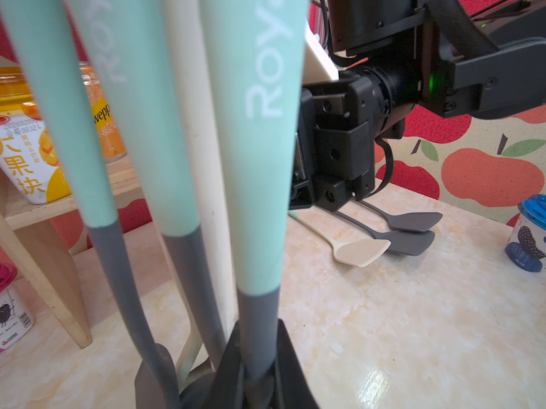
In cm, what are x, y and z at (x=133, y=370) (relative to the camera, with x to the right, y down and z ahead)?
(-18.7, 20.8, 29.8)

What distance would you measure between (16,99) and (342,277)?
18.62 inches

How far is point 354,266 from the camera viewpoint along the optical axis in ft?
1.463

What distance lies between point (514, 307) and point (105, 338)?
63.8cm

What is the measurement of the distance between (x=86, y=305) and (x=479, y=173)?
90.2cm

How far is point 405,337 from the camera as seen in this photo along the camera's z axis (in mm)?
348

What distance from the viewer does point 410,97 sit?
15.7cm

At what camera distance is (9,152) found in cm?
18.9

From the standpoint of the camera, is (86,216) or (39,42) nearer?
(39,42)

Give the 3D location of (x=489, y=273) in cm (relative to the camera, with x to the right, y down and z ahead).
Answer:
(39.5, 11.7, 44.8)

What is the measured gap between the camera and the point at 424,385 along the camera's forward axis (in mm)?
303

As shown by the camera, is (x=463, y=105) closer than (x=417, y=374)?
Yes

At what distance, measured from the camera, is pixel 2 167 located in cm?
19.6

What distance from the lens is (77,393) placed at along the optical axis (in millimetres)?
276

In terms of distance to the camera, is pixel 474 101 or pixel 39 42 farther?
pixel 474 101

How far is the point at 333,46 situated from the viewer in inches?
5.86

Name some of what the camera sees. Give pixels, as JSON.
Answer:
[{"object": "mint-handled utensil", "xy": [262, 177]}, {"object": "pole", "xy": [198, 177]}]

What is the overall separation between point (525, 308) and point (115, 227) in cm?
57.3
